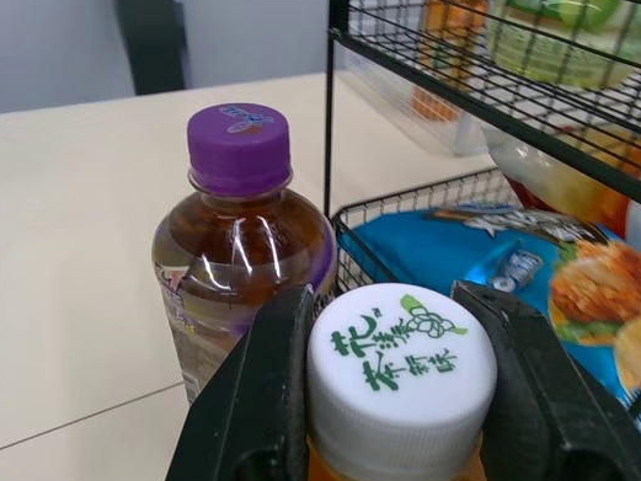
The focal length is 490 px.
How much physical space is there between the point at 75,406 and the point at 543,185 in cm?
26.4

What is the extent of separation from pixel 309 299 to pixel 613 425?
5.2 centimetres

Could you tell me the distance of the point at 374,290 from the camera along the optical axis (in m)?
0.084

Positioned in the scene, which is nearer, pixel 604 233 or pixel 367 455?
pixel 367 455

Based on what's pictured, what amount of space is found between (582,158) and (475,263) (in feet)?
0.297

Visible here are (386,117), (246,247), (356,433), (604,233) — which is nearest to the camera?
(356,433)

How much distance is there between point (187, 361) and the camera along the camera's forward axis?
6.80 inches

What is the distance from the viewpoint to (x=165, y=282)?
15.1cm

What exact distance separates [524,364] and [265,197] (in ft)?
0.305

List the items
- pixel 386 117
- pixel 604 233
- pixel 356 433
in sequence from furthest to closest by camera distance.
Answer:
pixel 386 117
pixel 604 233
pixel 356 433

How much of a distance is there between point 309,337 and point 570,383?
0.128 ft

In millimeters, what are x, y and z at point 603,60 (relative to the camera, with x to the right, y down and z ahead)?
(98, -62, 163)

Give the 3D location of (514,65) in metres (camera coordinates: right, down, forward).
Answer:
(0.075, -0.068, 0.185)

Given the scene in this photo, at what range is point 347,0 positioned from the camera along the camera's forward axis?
0.198 m

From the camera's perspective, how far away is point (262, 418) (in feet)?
0.199

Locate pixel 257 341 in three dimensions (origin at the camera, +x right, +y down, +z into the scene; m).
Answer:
(-0.010, 0.016, 0.075)

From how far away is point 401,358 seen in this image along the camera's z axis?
0.072 metres

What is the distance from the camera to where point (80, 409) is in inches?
9.09

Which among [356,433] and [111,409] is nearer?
[356,433]

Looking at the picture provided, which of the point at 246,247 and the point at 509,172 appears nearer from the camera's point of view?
the point at 246,247

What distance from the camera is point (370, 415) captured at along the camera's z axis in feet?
0.218

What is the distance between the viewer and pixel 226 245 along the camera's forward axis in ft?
0.474

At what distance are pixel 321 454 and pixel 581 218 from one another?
0.736 feet
